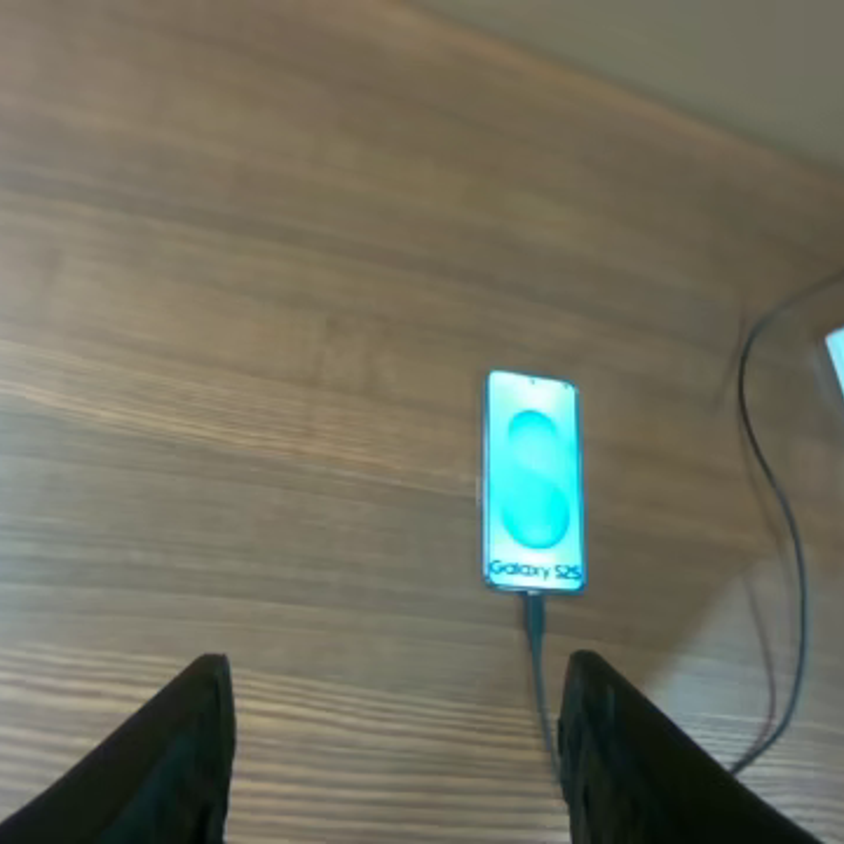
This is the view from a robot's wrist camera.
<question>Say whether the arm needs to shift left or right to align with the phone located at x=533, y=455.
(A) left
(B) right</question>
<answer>(B) right</answer>
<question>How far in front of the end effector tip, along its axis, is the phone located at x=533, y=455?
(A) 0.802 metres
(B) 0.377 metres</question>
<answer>(B) 0.377 metres</answer>
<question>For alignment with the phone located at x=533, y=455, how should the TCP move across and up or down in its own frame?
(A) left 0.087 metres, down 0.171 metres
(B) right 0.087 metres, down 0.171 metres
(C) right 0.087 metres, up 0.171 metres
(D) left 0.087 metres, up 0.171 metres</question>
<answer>(B) right 0.087 metres, down 0.171 metres</answer>
